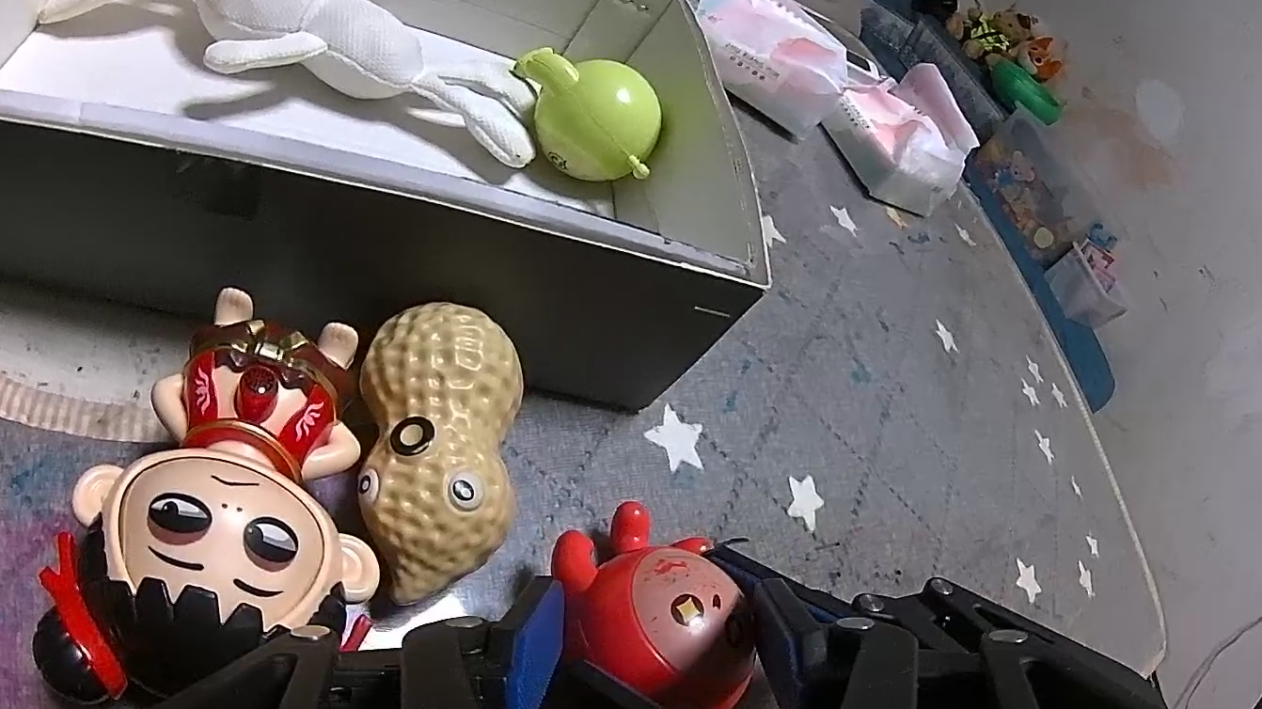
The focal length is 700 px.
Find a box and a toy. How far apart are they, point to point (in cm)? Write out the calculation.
Box: pixel (124, 148), depth ≈ 10.6 cm
Toy: pixel (443, 381), depth ≈ 15.5 cm
Gap in the image plane ≈ 7.9 cm
Depth gap = 15.5 - 10.6 = 4.9 cm
Total distance = √(gap in the image plane² + depth gap²) = √(7.9² + 4.9²) = 9.3 cm
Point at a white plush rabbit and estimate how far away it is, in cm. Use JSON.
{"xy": [276, 4], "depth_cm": 18.3}
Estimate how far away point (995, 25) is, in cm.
189.1
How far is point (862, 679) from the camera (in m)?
0.084
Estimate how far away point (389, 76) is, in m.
0.213
